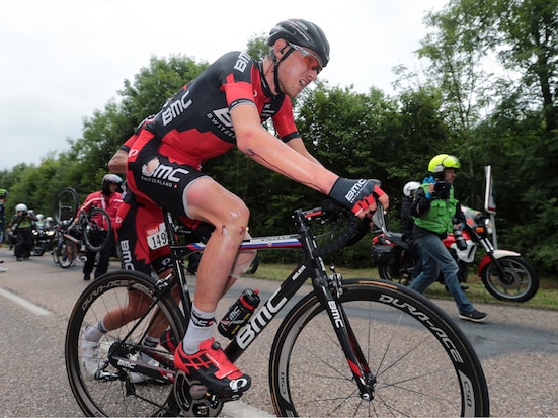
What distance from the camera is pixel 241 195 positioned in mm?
18277

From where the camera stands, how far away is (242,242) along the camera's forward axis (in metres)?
1.99

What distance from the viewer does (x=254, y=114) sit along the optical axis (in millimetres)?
1846

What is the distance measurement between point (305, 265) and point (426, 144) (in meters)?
14.0

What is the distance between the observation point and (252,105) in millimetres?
1874

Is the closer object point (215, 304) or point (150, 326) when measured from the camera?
point (215, 304)

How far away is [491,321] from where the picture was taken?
4.82 metres

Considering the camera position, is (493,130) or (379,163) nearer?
(493,130)

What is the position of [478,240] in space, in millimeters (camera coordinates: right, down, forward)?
(3391, 533, 6660)

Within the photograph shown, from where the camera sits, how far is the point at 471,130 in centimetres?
1151

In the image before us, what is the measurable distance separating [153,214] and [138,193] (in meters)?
0.33

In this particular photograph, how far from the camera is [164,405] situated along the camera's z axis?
2.06 m

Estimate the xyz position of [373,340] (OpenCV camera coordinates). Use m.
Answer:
(0.86, 1.20, 3.54)

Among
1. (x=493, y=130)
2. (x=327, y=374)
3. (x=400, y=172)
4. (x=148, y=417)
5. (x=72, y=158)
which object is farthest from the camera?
(x=72, y=158)

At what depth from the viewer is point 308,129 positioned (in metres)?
17.4

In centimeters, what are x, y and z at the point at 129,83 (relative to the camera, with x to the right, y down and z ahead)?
(-1080, -905, 2764)

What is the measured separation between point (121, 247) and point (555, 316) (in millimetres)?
5490

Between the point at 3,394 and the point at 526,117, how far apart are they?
1199cm

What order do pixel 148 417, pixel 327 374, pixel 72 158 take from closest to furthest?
pixel 148 417, pixel 327 374, pixel 72 158

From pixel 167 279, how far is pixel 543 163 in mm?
10628

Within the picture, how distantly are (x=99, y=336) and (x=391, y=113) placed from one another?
1473 centimetres

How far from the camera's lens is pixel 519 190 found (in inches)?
439

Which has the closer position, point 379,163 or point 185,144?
point 185,144
